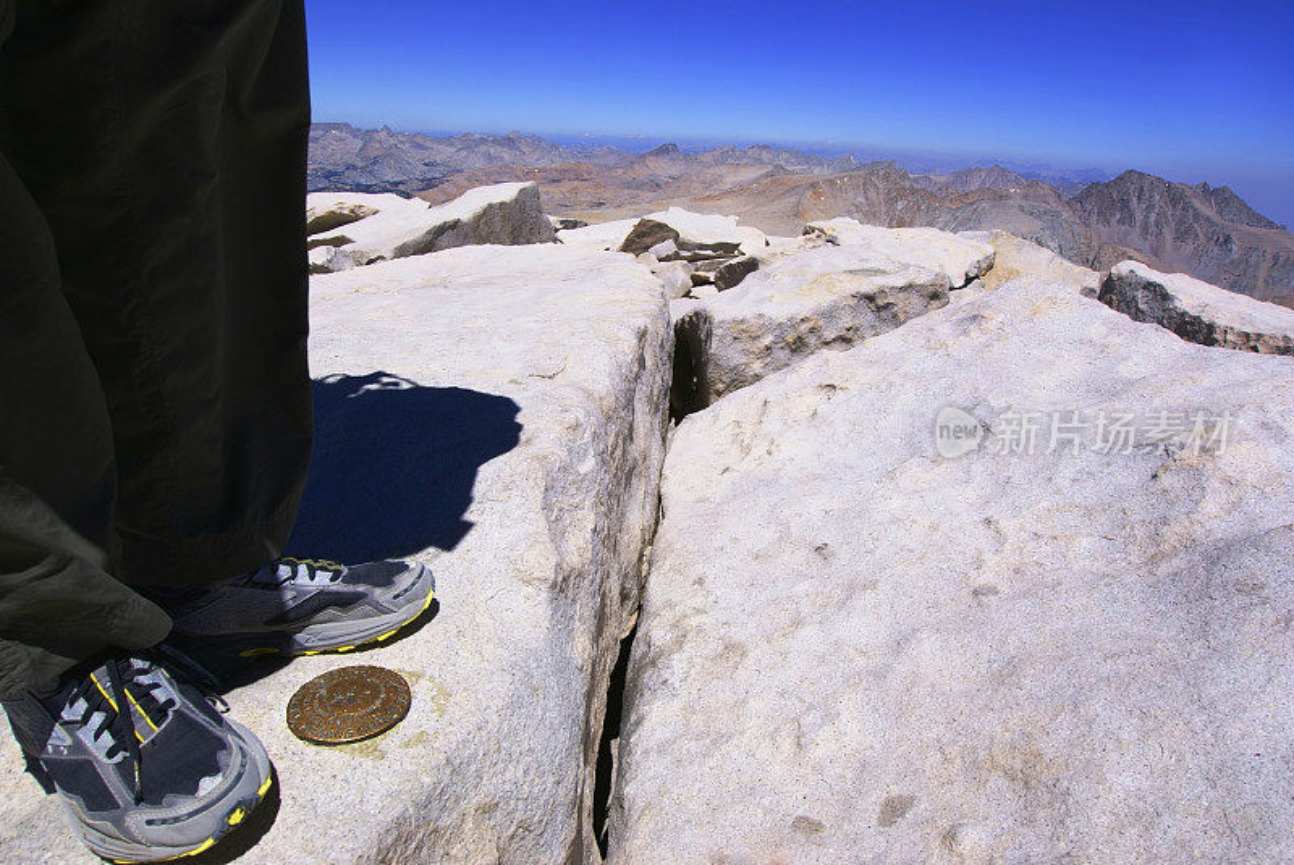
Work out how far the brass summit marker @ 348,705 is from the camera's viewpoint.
67.9cm

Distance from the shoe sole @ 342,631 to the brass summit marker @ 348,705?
6.8cm

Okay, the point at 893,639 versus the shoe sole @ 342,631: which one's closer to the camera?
the shoe sole @ 342,631

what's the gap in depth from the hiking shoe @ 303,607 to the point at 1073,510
23.5cm

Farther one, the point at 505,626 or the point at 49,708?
the point at 505,626

